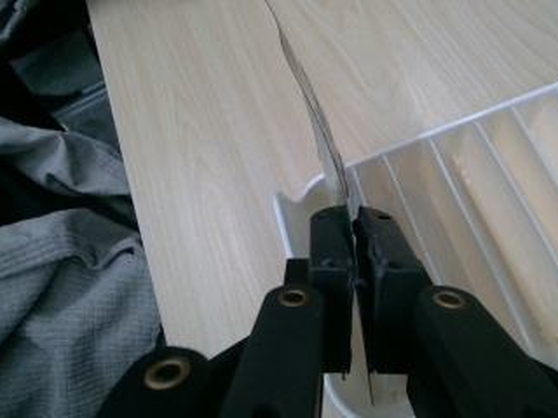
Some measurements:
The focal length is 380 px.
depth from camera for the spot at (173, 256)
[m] 0.316
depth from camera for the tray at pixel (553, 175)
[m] 0.194
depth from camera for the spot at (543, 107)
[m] 0.211
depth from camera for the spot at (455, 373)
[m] 0.051
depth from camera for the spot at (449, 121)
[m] 0.282
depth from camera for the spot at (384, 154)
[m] 0.229
